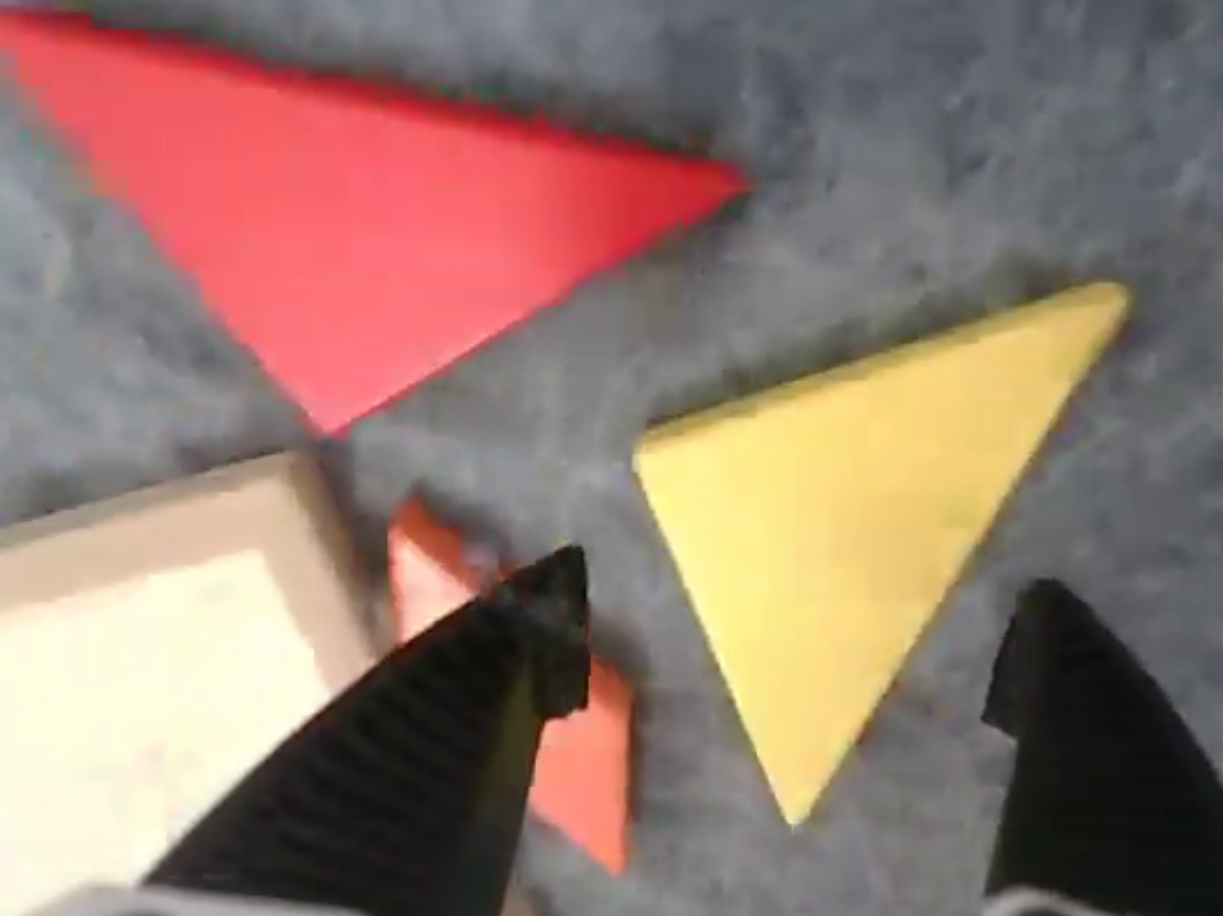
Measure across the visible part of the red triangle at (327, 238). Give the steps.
Real size ≈ 4.4 cm
Opposite edges: (292, 398), (362, 83)
Apparent size = √((362 - 292)² + (398 - 83)²) = 323 px
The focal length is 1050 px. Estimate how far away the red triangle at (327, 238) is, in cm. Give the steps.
Depth = focal length × real size / apparent size = 1050 × 4.4 / 323 = 14.3 cm
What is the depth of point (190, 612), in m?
0.169
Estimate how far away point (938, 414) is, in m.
0.141
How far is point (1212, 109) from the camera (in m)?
0.130
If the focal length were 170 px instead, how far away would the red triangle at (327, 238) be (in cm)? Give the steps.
Depth = focal length × real size / apparent size = 170 × 4.4 / 323 = 2.3 cm
